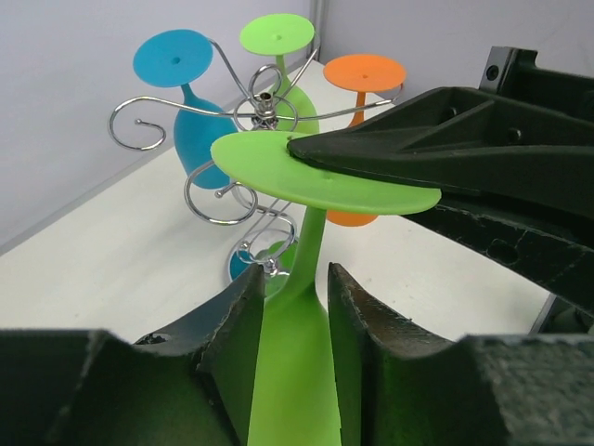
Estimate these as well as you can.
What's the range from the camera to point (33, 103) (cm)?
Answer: The depth is 52.1 cm.
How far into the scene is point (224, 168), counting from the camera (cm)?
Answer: About 10.8 cm from the camera.
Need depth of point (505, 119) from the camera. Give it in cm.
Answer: The camera is 13.5 cm from point (505, 119).
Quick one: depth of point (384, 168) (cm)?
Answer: About 12.2 cm.
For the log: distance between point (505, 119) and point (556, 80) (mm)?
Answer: About 26 mm.
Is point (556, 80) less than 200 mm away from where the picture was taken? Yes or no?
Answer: Yes.
